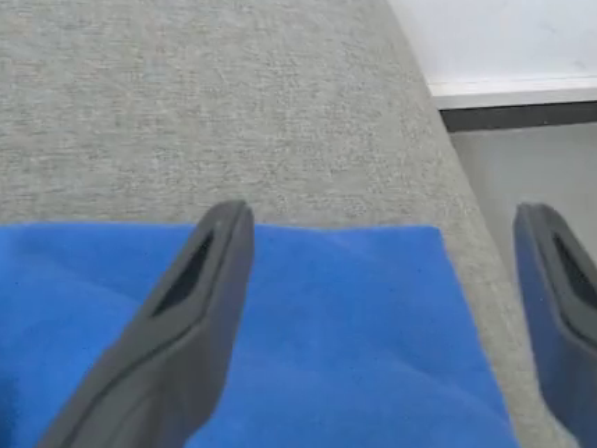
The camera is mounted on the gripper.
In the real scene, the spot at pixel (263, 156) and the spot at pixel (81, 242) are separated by eighty-one millimetres, point to point.
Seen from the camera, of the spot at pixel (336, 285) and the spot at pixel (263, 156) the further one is the spot at pixel (263, 156).
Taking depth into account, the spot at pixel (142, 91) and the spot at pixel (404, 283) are one hundred seventeen millimetres apart.
